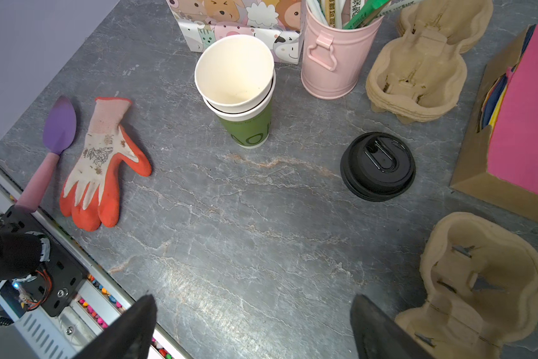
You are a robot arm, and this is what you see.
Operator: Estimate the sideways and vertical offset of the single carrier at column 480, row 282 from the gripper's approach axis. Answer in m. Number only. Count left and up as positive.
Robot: [-0.277, -0.126]
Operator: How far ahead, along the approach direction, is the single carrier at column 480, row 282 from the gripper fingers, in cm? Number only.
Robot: 12.5
